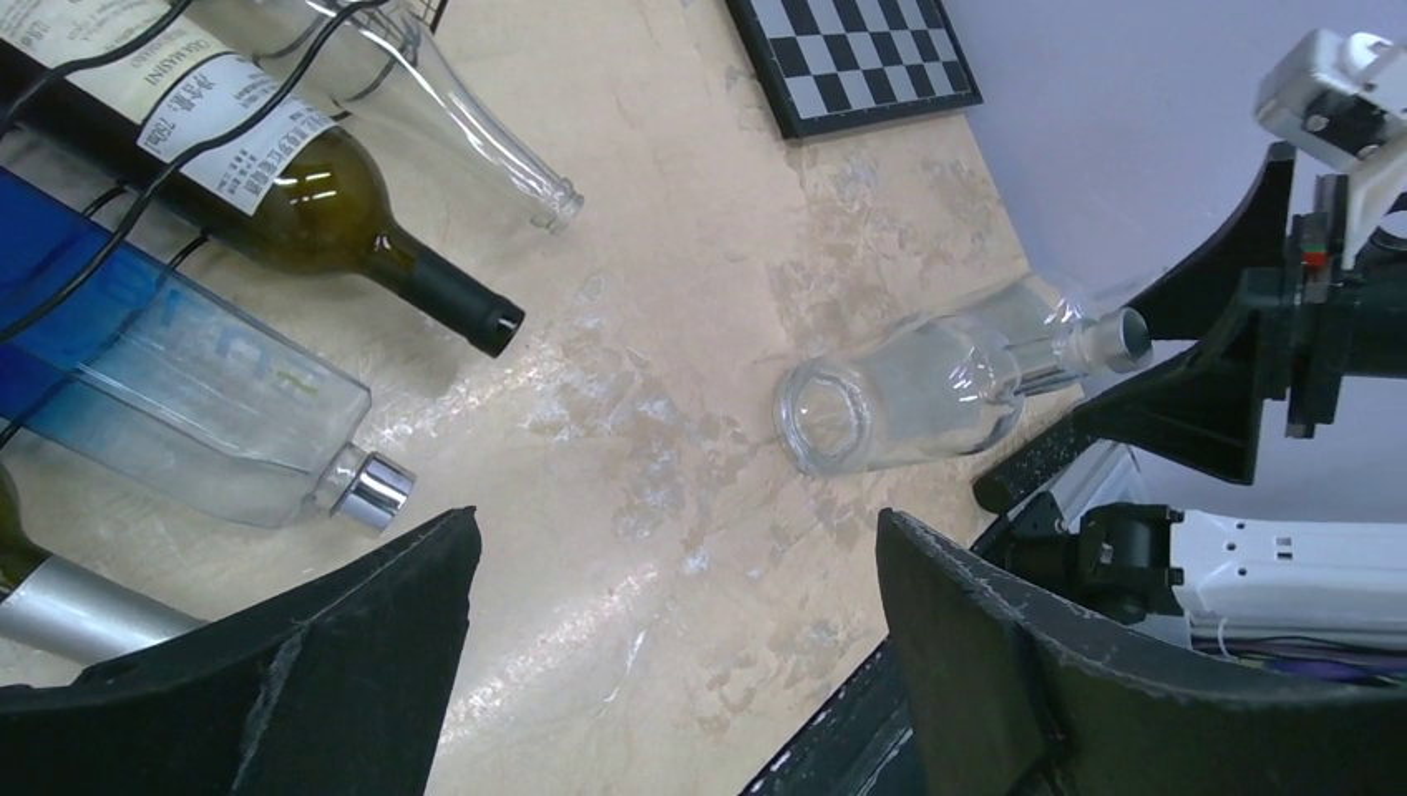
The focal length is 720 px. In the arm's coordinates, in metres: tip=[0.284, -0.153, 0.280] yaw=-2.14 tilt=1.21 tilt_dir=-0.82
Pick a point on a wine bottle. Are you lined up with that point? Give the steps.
Wine bottle: pixel (80, 617)
Going straight down, the gripper lands at: (400, 578)
Offset right in the image ~ -0.115 m
Offset up in the image ~ -0.019 m
Image right, in the arm's axes = (cos(yaw), sin(yaw)) = (cos(-2.14), sin(-2.14)) = (-0.539, -0.842)
Image up, in the arm's axes = (-sin(yaw), cos(yaw)) = (0.842, -0.539)
Move = offset right * image right + offset up * image up = -0.115 * (-0.539, -0.842) + (-0.019) * (0.842, -0.539) = (0.046, 0.107) m
New position = tip + move = (0.284, -0.153) + (0.046, 0.107) = (0.330, -0.046) m
Distance to move = sqrt(0.046**2 + 0.107**2) = 0.116 m
Lined up (within 0.02 m)? 0.116 >= 0.02, so no
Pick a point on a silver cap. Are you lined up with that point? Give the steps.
Silver cap: pixel (379, 490)
Going straight down, the gripper lands at: (400, 578)
Offset right in the image ~ -0.026 m
Offset up in the image ~ 0.033 m
Image right, in the arm's axes = (cos(yaw), sin(yaw)) = (cos(-2.14), sin(-2.14)) = (-0.539, -0.842)
Image up, in the arm's axes = (-sin(yaw), cos(yaw)) = (0.842, -0.539)
Move = offset right * image right + offset up * image up = -0.026 * (-0.539, -0.842) + 0.033 * (0.842, -0.539) = (0.042, 0.004) m
New position = tip + move = (0.284, -0.153) + (0.042, 0.004) = (0.326, -0.149) m
Distance to move = sqrt(0.042**2 + 0.004**2) = 0.042 m
Lined up (within 0.02 m)? 0.042 >= 0.02, so no
